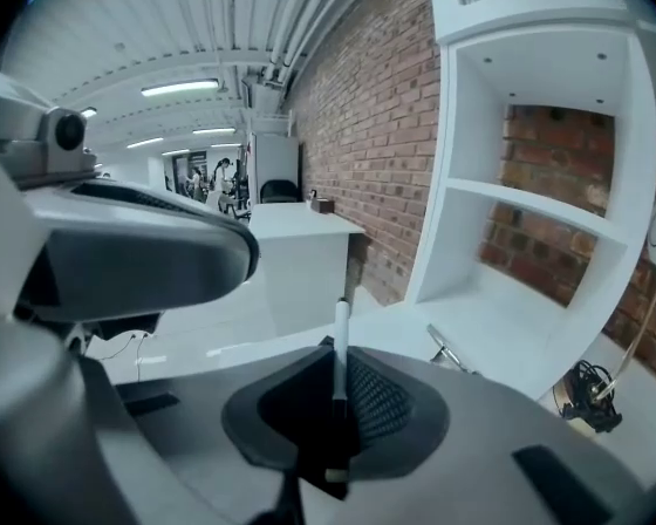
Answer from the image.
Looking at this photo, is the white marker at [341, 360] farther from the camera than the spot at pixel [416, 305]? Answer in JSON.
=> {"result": false}
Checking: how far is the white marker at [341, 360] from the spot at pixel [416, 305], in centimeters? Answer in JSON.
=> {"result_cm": 28.3}
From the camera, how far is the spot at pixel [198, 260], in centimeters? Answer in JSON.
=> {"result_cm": 4.6}
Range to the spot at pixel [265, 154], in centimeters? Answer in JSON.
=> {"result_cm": 179.0}
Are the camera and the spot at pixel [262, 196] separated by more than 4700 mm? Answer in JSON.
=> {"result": false}
